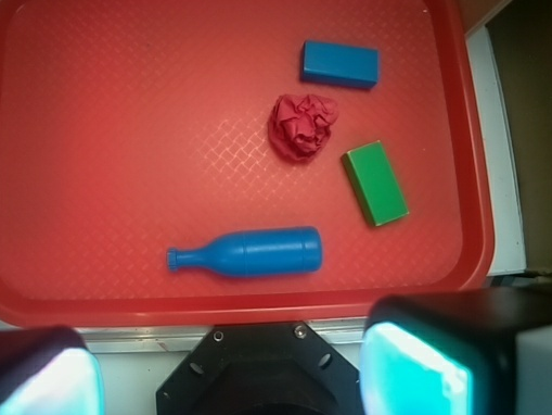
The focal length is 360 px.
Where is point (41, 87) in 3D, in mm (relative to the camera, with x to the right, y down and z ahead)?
(-195, -101, 272)

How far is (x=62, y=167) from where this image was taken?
26.9cm

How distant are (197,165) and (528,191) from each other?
0.281 m

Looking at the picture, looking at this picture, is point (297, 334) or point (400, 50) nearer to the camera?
point (297, 334)

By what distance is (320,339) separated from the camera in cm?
26.3

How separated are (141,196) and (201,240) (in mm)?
59

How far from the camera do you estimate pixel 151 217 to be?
274mm

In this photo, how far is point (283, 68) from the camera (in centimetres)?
29.9

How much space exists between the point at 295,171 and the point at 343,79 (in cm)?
8.3

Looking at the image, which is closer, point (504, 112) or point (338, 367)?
point (338, 367)

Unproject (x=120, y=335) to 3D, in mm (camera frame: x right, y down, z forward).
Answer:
(-120, 100, 265)

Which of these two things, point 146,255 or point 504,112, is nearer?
point 146,255

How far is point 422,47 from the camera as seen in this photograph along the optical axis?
317mm

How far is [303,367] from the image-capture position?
0.826 ft

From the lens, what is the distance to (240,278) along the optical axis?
0.900 feet

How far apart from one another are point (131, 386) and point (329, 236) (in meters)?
0.195

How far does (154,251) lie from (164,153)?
78 mm

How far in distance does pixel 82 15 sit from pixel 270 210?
233 millimetres

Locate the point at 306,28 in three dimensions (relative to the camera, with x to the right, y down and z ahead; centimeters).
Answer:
(2.7, -15.3, 30.5)

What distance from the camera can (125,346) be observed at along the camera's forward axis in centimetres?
26.6

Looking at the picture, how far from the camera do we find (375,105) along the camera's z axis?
12.00 inches
